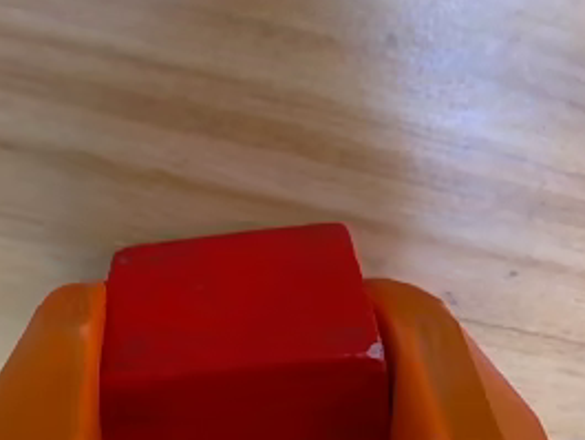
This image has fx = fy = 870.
i need the depth for pixel [473, 105]
Answer in mm. 145 millimetres
Tell me how far into the scene the red cube @ [235, 368] sits, measured from the camera. Answer in mm. 115 millimetres
In this image, is pixel [460, 372] over 73 millimetres away from the camera? yes
Of pixel [555, 40] and pixel [235, 392], is the latter farther from the camera? no
